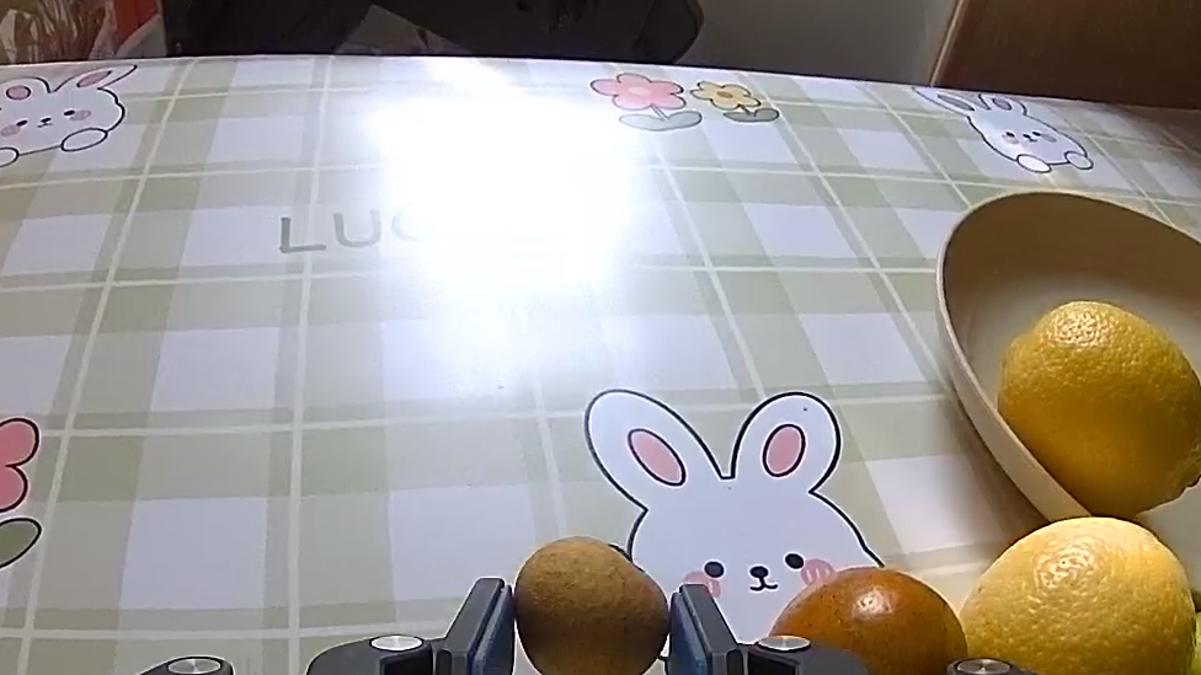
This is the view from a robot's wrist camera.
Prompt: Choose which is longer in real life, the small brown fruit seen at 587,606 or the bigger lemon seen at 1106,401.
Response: bigger lemon

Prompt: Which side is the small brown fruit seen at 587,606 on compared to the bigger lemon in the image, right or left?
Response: left

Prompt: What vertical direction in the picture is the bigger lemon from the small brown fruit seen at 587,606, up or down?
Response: up

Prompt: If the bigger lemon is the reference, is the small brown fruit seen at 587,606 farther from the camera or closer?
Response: closer

